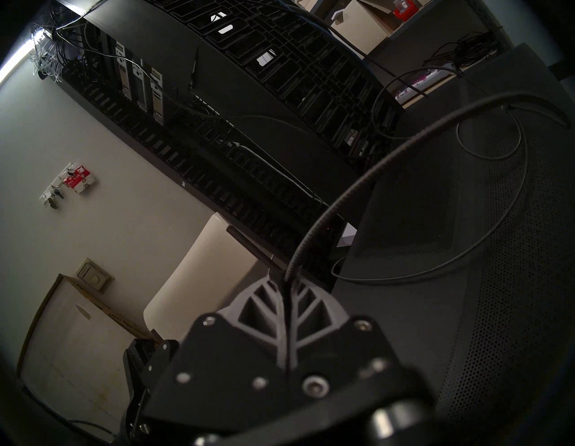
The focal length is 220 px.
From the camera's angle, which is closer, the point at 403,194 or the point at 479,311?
the point at 479,311

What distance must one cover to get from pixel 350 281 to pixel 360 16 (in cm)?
121.9

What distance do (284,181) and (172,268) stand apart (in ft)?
2.199

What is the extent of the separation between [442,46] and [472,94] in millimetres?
1140

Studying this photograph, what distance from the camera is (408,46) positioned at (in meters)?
1.059

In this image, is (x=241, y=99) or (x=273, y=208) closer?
(x=241, y=99)

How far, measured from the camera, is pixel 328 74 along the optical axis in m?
0.441

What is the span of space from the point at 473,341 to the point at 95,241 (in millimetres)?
1137

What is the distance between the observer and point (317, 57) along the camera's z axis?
1.439 ft

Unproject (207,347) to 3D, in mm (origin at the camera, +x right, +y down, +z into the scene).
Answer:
(-24, 40, 63)

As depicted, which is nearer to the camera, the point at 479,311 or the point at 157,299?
the point at 479,311

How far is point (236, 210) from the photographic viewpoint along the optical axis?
3.215ft

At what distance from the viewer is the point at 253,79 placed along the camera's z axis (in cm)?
34.5

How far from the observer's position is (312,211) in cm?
114.0

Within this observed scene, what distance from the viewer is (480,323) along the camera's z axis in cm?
13.1

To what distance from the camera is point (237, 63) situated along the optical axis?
1.113 ft

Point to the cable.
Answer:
(358,186)

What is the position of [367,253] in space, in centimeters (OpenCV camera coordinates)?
(11.3, 4.8, 29.2)
